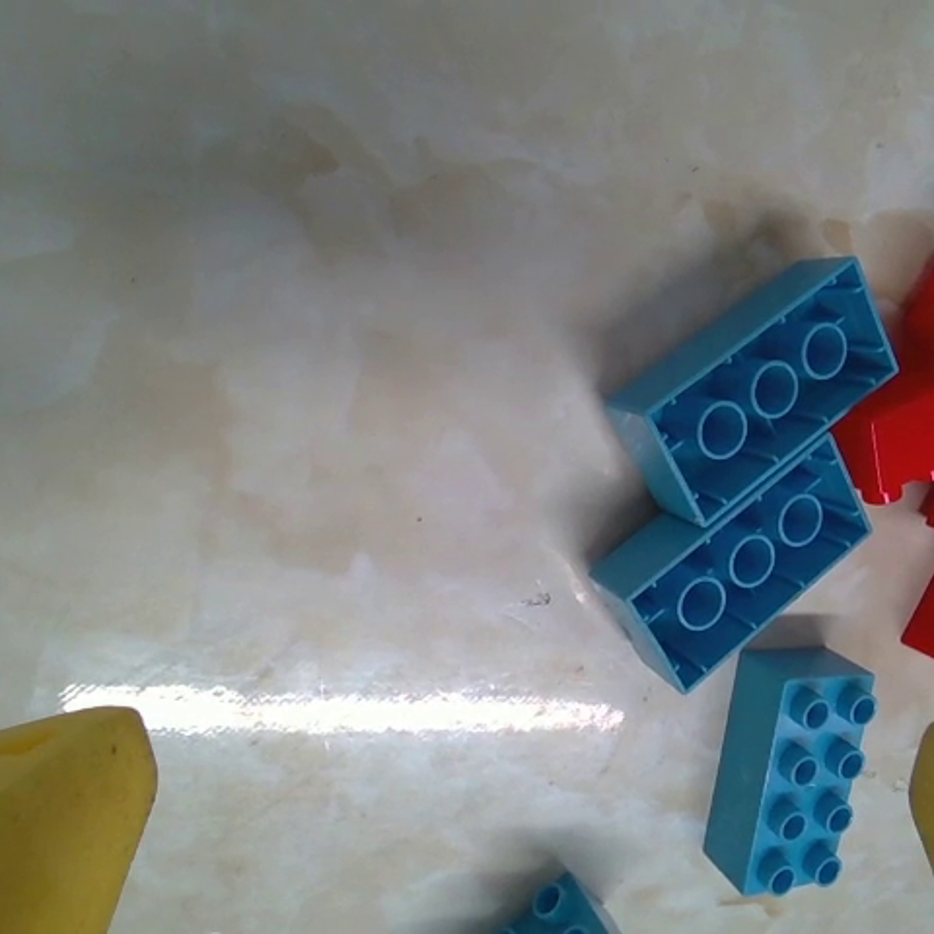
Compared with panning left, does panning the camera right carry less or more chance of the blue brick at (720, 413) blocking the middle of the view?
more
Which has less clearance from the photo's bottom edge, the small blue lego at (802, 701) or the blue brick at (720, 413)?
the small blue lego
